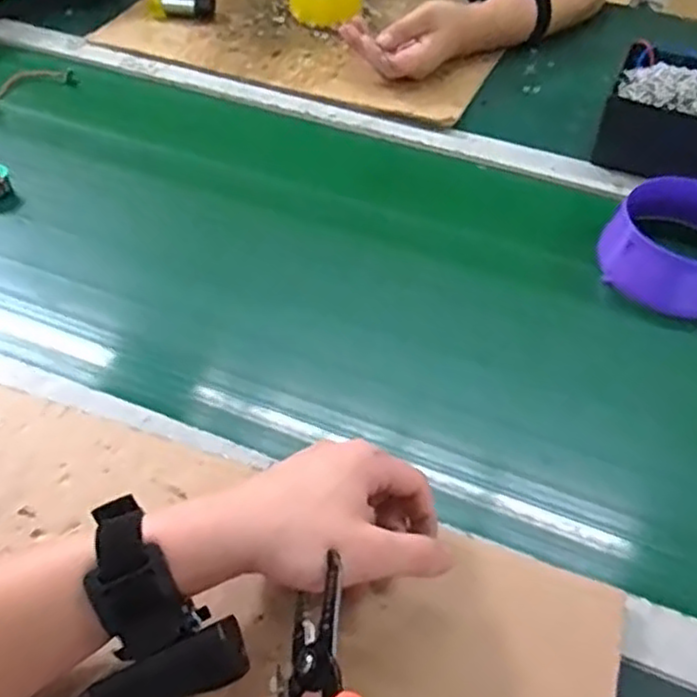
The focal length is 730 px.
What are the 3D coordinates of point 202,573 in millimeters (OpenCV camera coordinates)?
(-68, 106, 338)

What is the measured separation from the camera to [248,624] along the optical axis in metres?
0.40

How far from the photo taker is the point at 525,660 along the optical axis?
0.38 meters

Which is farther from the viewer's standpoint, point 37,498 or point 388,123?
point 388,123

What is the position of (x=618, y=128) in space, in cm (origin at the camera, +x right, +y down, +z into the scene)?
(26.0, -21.1, 70.5)

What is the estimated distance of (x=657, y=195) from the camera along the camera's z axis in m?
0.61

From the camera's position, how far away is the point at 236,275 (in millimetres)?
638

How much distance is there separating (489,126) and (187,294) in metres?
0.38

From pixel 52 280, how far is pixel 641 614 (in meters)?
0.51

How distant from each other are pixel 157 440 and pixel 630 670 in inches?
12.35

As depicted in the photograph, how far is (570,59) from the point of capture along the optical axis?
87.6 cm

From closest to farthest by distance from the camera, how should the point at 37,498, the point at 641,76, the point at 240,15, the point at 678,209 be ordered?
1. the point at 37,498
2. the point at 678,209
3. the point at 641,76
4. the point at 240,15

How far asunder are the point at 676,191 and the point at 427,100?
294 mm

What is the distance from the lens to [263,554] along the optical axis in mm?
341

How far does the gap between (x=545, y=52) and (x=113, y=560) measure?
2.593 feet

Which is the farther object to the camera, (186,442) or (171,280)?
(171,280)

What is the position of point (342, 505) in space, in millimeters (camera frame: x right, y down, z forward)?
(-3, 78, 360)

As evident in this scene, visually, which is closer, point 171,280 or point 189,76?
point 171,280

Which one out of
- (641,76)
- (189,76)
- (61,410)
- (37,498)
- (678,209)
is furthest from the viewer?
(189,76)

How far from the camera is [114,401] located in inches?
20.35

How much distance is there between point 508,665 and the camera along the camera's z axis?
0.38m

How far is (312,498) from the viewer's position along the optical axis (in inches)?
14.07

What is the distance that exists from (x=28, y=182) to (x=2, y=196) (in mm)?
31
